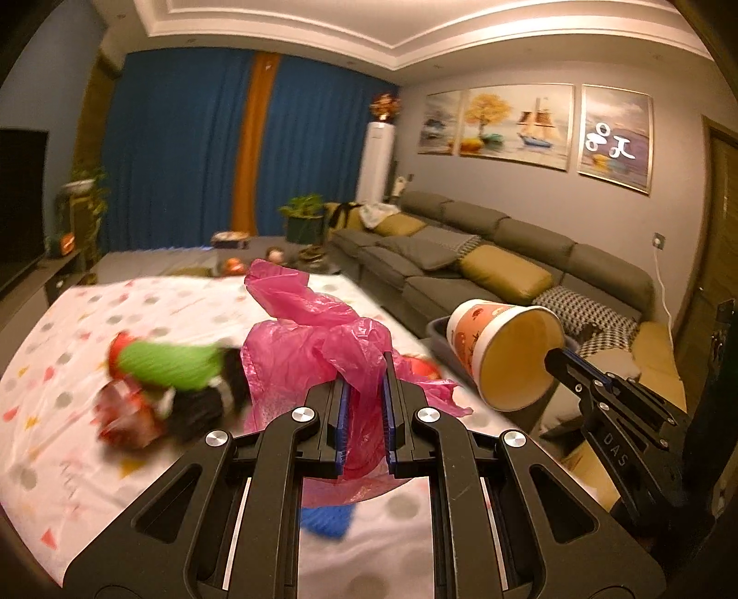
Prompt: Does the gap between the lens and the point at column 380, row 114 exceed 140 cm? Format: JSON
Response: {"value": true}

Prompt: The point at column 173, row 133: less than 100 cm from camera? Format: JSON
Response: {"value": false}

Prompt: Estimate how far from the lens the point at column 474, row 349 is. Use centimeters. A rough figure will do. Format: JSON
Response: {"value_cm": 16}

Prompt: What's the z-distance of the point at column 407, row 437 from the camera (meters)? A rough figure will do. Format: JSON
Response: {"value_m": 0.07}

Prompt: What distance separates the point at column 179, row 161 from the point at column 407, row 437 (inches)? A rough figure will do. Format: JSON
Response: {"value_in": 134}

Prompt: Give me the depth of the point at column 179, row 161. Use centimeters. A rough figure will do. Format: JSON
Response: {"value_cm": 234}

